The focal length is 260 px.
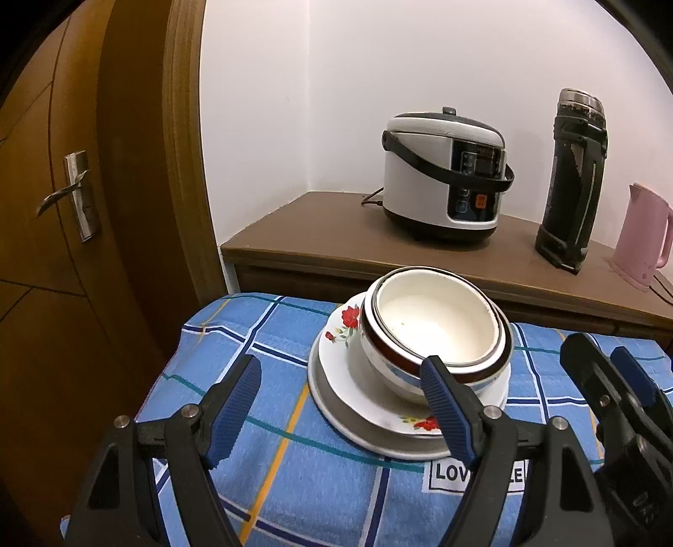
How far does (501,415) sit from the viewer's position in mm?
67

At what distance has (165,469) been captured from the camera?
13.6 centimetres

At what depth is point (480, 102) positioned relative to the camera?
1.475 ft

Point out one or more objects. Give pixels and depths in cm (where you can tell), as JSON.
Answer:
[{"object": "pink kettle", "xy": [642, 236]}, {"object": "tall black flask", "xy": [571, 185]}, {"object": "wooden sideboard", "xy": [327, 243], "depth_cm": 37.8}, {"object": "blue checked cloth", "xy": [260, 463], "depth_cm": 15.8}, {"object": "metal handle", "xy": [72, 189]}, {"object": "white rice cooker", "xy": [445, 185], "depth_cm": 31.1}]

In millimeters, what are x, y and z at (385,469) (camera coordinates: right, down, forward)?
(34, 133, 157)

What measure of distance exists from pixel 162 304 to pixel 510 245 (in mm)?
635

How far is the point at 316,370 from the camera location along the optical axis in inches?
9.01

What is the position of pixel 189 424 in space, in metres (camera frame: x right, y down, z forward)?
(-0.047, 0.042, 0.063)

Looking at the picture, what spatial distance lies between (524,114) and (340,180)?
0.558m

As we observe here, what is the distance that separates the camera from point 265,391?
216mm

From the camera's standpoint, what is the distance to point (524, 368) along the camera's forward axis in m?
0.223

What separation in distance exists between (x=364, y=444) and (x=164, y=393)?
19.5 cm

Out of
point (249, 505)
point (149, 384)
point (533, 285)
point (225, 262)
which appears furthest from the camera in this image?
point (149, 384)

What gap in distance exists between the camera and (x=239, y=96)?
12.50 inches

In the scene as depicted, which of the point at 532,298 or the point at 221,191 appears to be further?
the point at 221,191

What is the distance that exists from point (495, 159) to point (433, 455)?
377 millimetres

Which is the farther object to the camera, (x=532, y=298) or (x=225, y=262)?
(x=225, y=262)

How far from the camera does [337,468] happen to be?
0.159m
